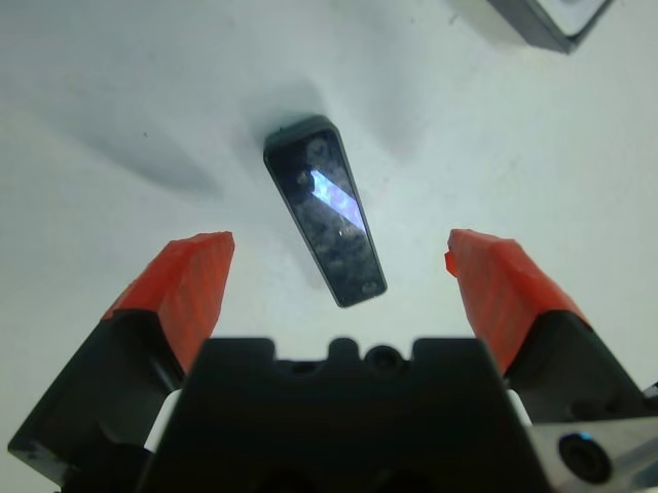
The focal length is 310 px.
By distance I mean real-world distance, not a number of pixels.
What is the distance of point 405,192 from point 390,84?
0.047 metres

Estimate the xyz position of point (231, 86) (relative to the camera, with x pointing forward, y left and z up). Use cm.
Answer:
(10.4, 3.6, 6.1)

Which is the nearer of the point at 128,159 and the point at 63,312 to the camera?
the point at 128,159

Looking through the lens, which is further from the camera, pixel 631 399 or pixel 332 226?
pixel 332 226

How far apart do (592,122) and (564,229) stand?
6.6 cm

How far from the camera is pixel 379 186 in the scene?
140mm

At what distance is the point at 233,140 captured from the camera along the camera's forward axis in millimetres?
115

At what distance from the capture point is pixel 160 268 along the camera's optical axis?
83 mm

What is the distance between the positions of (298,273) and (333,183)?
0.066m

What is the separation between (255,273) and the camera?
159mm

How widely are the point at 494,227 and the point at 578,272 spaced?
0.325 ft

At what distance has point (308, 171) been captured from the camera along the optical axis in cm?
10.8

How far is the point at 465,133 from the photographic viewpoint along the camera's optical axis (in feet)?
0.432

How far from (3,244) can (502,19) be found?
0.689 feet

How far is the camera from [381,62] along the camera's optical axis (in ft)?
0.353

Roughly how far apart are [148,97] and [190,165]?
25mm

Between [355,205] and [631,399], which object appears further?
[355,205]

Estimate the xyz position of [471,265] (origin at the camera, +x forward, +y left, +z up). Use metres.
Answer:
(0.105, -0.046, 0.000)

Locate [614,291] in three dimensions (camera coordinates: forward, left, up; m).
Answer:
(0.245, -0.223, -0.021)

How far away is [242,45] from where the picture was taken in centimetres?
9.7

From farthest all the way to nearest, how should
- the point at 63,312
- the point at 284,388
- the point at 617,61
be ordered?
the point at 63,312, the point at 617,61, the point at 284,388

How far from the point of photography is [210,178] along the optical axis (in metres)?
0.122

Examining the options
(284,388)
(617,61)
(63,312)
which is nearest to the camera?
(284,388)
